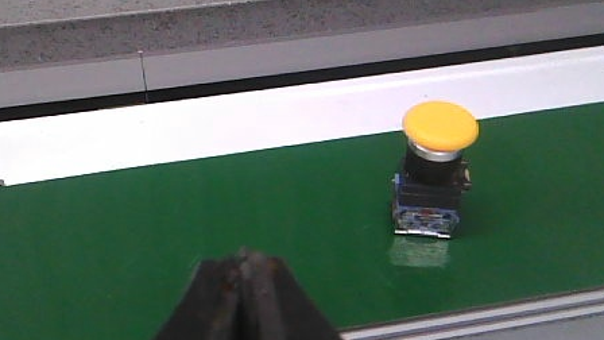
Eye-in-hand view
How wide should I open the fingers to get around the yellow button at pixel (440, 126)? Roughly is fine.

approx. 4 centimeters

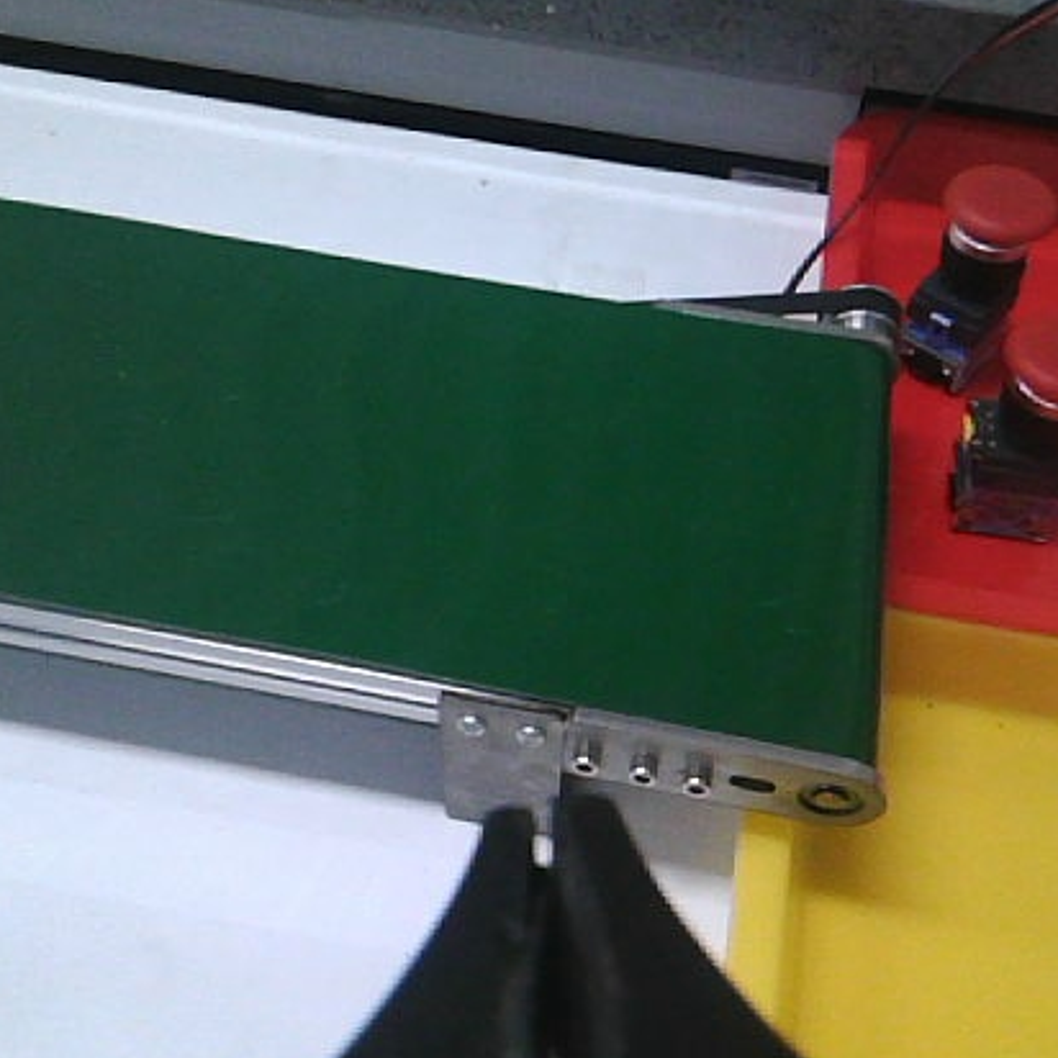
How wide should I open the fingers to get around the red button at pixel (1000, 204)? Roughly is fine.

approx. 4 centimeters

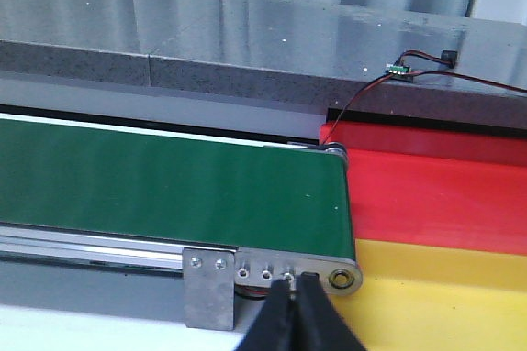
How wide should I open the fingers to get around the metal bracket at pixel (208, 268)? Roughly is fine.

approx. 3 centimeters

